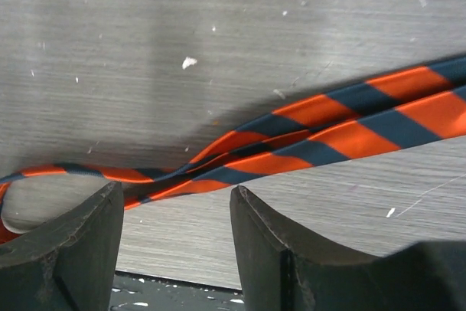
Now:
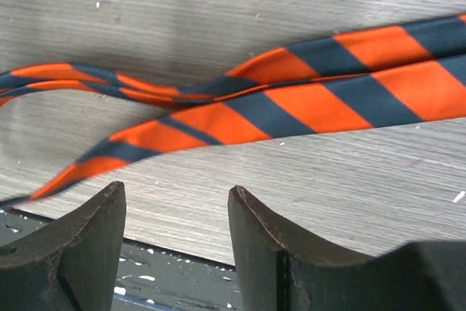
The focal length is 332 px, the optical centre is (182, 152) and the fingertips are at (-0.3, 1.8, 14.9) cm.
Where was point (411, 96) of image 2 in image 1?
[340, 145]
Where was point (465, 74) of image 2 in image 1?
[377, 126]
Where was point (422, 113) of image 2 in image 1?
[351, 154]
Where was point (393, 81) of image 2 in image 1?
[325, 137]
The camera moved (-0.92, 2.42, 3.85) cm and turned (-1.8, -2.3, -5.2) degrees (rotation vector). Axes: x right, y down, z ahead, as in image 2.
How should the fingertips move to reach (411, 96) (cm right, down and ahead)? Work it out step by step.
Match in image 1: (340, 145)
Lens distortion: small
Without the rotation = (340, 145) rotated by (1.8, 2.3, 5.2) degrees = (357, 150)
Parallax in x = 357 - 411 = -54 px
Pixels from centre = 357 - 182 = 175 px
Depth = (focal length * move right - pixels from centre * move ahead) / parallax = (332 * (-0.92) - 175 * 3.85) / (-54) = (-305.44 - 673.75) / (-54) = -979.19 / (-54) = 18.1 cm
Right of the camera = (x - centre x) * depth / focal length = (411 - 182) * 18.1 / 332 = 12.5 cm
Down from the camera = (y - centre y) * depth / focal length = (96 - 152) * 18.1 / 332 = -3.1 cm
From the fingertips = (right, down, depth) - fingertips = (12.5, -3.1, 18.1) - (-0.3, 1.8, 14.9) = (12.8, -4.9, 3.2) cm
Between the fingers? no
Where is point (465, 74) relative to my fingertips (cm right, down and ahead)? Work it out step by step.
Match in image 1: (377, 126)
Lens distortion: small
Without the rotation = (377, 126) rotated by (1.8, 2.3, 5.2) degrees = (398, 134)
Parallax in x = 398 - 465 = -67 px
Pixels from centre = 398 - 182 = 216 px
Depth = (focal length * move right - pixels from centre * move ahead) / parallax = (332 * (-0.92) - 216 * 3.85) / (-67) = (-305.44 - 831.6) / (-67) = -1137.04 / (-67) = 17.0 cm
Right of the camera: about 14.7 cm
Down from the camera: about -4.1 cm
From the fingertips = (right, down, depth) - fingertips = (14.7, -4.1, 17.0) - (-0.3, 1.8, 14.9) = (15.0, -5.9, 2.1) cm
Between the fingers? no
